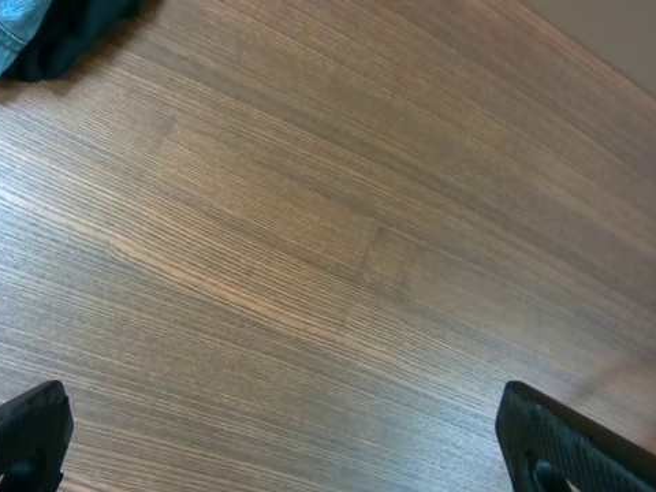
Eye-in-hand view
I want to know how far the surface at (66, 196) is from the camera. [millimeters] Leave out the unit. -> 254
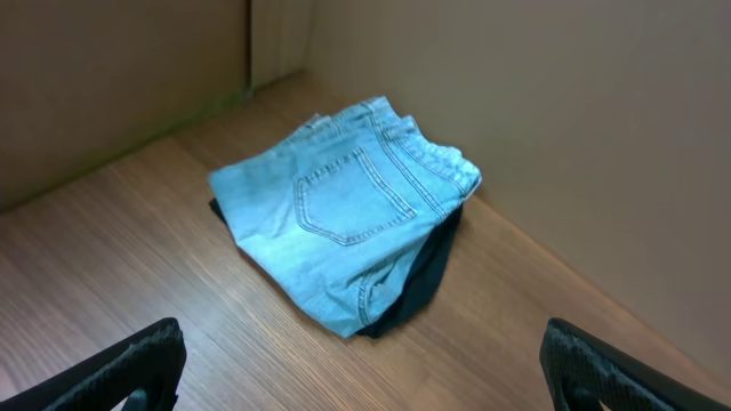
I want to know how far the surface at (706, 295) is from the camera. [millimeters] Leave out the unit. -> 455
